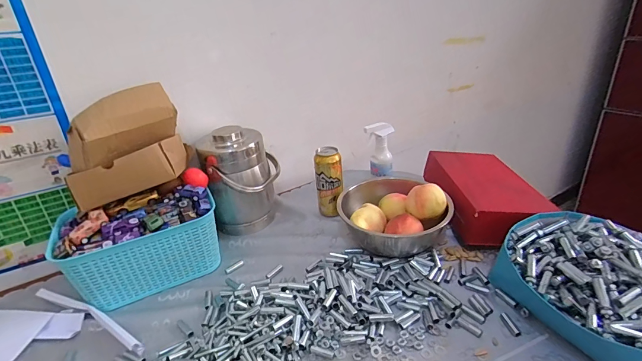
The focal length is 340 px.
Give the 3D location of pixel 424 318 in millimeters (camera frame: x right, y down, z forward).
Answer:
(169, 225, 557)

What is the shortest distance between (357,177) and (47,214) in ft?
2.446

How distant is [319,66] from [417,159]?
0.539 metres

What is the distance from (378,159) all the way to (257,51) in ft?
1.344

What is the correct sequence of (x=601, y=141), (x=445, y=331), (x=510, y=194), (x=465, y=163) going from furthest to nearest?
(x=601, y=141)
(x=465, y=163)
(x=510, y=194)
(x=445, y=331)

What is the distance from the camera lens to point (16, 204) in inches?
27.36

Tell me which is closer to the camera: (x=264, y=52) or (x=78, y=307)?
(x=78, y=307)

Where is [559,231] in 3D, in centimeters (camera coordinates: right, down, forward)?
(39.7, 8.4, 56.0)

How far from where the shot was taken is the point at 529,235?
0.570 m

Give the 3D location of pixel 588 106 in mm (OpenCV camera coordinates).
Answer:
(1340, -371, 1687)

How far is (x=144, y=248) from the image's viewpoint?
2.032ft

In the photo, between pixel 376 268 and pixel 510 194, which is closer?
pixel 376 268

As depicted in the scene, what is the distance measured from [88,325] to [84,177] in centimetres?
26.1

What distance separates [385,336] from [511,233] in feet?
0.926

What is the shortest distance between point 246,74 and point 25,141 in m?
0.465

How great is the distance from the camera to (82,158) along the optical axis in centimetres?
59.1

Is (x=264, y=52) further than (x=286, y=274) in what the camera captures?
Yes

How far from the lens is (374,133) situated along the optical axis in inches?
34.46

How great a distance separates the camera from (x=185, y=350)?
21.34 inches

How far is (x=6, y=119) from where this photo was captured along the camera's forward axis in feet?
2.092

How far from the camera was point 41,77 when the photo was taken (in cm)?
64.3

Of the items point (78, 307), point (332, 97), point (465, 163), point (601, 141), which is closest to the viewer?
point (78, 307)

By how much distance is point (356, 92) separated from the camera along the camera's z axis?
1.042m
